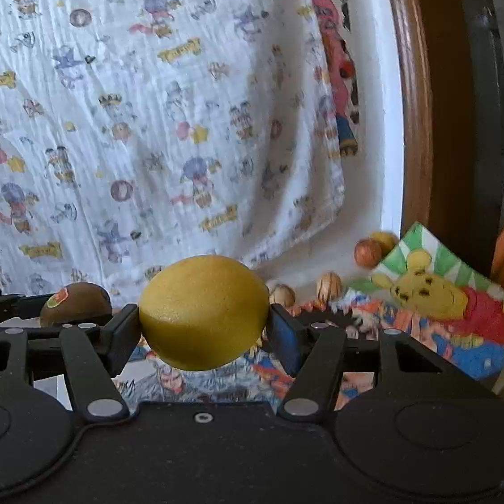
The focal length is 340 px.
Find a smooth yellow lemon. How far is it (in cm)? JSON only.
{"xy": [203, 310], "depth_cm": 11.9}
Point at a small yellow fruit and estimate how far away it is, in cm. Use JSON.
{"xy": [387, 240], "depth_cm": 68.9}
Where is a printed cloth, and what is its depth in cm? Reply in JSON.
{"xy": [64, 102], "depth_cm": 46.5}
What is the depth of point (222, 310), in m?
0.120
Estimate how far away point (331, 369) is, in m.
0.069
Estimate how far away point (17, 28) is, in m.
0.405
